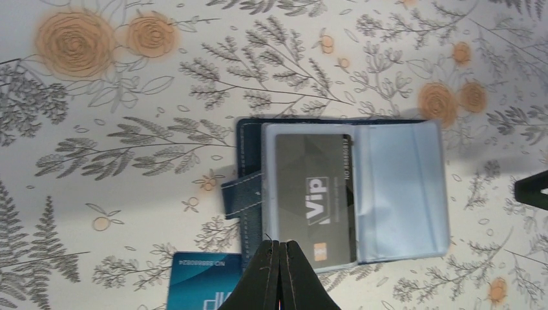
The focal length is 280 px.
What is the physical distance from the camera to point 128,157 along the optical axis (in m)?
0.164

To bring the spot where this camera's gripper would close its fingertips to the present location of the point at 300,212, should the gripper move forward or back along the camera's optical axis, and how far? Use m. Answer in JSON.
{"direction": "forward", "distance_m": 0.080}

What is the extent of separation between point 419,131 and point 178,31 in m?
0.178

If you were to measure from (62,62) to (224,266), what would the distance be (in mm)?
153

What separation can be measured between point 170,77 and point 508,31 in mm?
300

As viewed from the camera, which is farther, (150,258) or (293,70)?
(293,70)

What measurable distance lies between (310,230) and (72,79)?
167mm

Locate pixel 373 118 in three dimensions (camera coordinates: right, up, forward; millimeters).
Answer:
(74, 27, 211)

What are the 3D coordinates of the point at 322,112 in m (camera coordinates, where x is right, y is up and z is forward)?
(0.034, 0.030, 0.200)

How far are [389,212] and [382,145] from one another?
0.047m

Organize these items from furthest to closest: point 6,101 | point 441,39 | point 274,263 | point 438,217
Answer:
point 441,39 → point 438,217 → point 6,101 → point 274,263

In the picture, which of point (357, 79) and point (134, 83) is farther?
point (357, 79)

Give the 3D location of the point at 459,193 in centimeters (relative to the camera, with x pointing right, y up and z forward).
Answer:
(15.2, -3.2, 22.8)

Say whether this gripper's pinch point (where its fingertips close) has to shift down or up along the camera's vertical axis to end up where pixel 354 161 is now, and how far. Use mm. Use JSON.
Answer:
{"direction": "up", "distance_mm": 30}

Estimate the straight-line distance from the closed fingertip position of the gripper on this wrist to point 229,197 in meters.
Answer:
0.078

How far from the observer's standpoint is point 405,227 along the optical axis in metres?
0.197

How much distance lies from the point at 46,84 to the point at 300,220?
167 mm

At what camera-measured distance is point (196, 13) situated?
18.1 centimetres

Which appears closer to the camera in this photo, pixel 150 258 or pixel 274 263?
pixel 274 263

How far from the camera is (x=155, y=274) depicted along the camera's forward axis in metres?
0.164

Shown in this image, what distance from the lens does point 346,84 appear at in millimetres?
207

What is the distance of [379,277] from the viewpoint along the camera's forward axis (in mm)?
203

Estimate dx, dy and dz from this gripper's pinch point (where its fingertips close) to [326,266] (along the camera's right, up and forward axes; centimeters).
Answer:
(3.1, -3.7, 8.2)

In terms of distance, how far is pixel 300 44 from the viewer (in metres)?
0.199

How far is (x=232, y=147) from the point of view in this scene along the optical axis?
181 millimetres

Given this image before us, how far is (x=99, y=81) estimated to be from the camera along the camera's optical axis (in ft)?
0.534

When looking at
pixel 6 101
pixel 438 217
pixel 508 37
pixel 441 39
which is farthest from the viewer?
pixel 508 37
